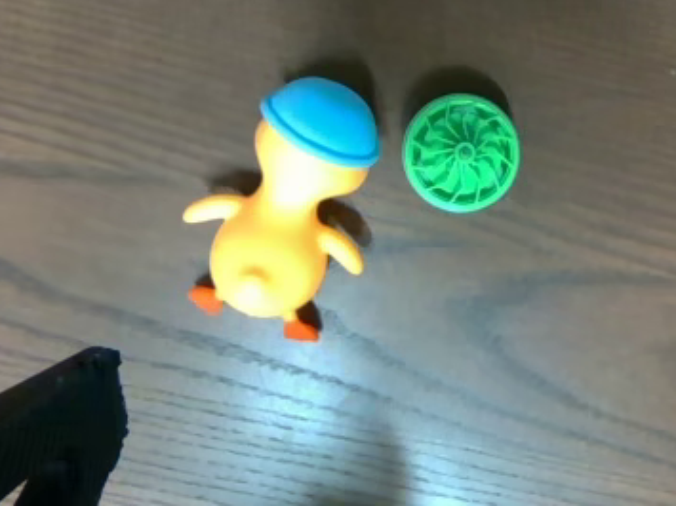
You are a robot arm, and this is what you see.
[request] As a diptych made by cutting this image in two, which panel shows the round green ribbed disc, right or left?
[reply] right
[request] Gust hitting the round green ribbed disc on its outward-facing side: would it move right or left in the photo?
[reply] left
